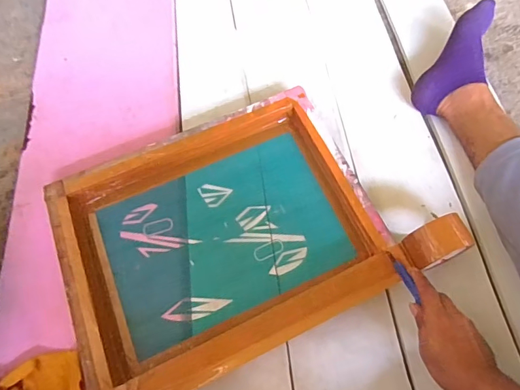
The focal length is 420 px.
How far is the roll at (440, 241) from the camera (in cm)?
62.8
